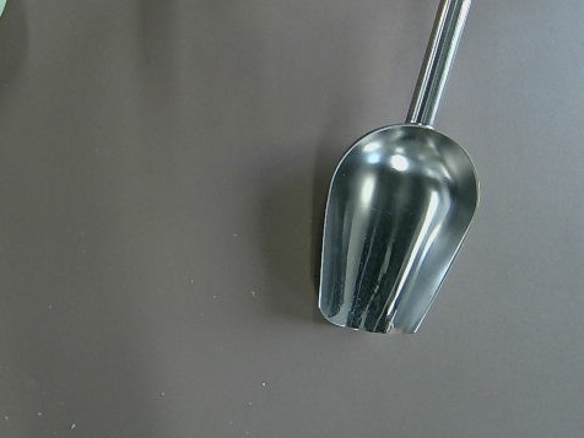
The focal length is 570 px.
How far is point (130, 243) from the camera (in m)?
0.393
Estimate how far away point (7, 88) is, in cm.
39.2
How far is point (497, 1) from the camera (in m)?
0.412
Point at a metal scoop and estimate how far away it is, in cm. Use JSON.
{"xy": [404, 188], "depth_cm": 38.1}
